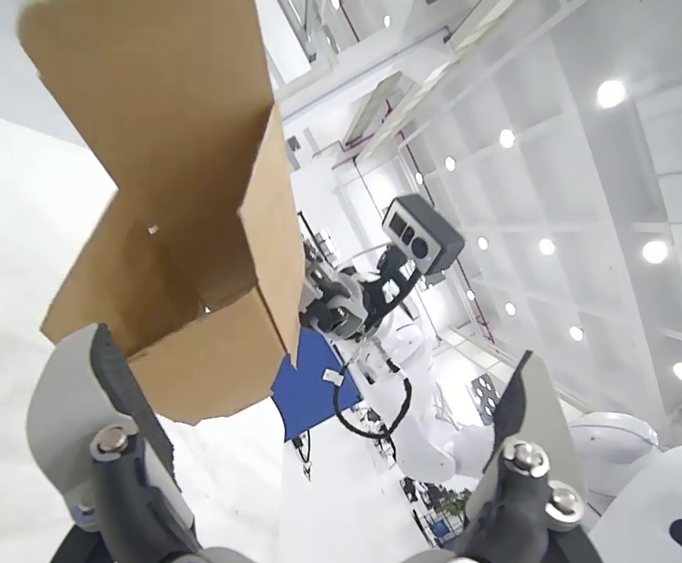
The picture puts point <531, 165> at a depth of 9.36 m.
distance from point <16, 382> to point <234, 491> is roughly 0.28 m
The actual distance between point <531, 165> and point <253, 438> is close to 10.37 m.
In camera coordinates, point <389, 177> has a depth of 9.91 m.
